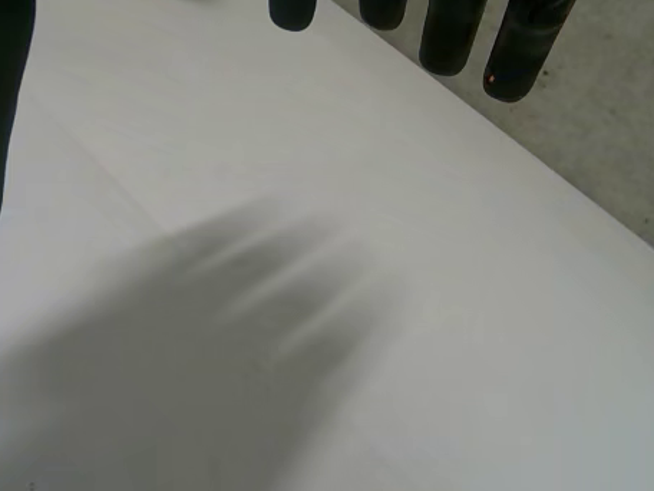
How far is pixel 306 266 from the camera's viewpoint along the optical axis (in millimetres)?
272

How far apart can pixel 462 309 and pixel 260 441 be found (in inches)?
6.59

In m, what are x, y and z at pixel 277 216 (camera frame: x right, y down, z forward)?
(-0.026, -0.015, 0.293)

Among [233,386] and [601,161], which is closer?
[233,386]

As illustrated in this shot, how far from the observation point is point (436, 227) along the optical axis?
38.1 cm

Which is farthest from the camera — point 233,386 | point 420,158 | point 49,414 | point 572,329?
point 420,158

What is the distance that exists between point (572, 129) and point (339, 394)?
544 millimetres

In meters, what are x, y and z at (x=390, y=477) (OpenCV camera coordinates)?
(0.022, 0.082, 0.206)

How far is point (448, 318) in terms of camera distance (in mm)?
305

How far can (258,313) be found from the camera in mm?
231

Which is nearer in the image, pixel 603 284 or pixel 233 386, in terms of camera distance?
pixel 233 386

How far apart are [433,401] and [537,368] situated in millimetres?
96

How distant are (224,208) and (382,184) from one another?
0.487 feet

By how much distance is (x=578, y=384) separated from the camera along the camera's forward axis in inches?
13.08

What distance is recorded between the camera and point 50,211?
8.33 inches

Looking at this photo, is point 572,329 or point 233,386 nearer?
point 233,386

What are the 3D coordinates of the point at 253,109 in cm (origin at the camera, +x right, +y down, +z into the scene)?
(-5.0, -9.1, 37.6)

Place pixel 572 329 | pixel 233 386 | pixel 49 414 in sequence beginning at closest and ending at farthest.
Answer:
pixel 49 414 < pixel 233 386 < pixel 572 329

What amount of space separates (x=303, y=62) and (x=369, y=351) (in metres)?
0.332

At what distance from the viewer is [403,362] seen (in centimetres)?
25.7

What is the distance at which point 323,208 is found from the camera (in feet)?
1.057

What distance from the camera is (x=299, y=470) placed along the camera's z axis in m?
0.186

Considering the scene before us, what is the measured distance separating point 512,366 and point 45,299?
23.1 cm
